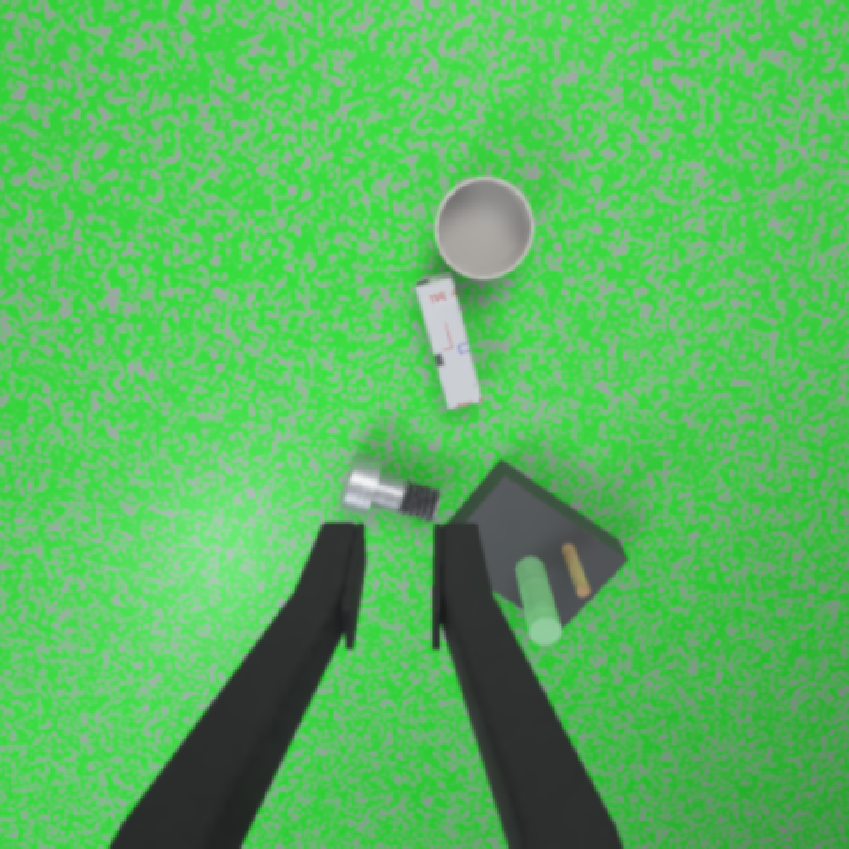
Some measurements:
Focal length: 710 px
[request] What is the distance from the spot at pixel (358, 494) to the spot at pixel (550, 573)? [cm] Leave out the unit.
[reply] 12
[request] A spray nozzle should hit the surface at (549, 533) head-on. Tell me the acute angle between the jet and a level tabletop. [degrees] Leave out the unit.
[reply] 90
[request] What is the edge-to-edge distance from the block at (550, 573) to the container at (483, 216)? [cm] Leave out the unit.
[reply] 10
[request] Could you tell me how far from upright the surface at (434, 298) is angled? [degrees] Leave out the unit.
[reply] 90
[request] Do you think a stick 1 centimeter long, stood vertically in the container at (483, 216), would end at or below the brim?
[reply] yes
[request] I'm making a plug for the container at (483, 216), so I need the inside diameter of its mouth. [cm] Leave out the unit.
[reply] 4
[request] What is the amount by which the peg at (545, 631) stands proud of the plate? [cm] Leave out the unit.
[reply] 5
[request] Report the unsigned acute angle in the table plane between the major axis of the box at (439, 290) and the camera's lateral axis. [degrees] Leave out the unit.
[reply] 75
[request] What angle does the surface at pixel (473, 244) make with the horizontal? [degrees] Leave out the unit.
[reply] 0
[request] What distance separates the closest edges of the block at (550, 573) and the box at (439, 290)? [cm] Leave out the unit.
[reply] 4
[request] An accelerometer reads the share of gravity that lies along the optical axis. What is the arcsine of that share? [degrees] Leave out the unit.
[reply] 69
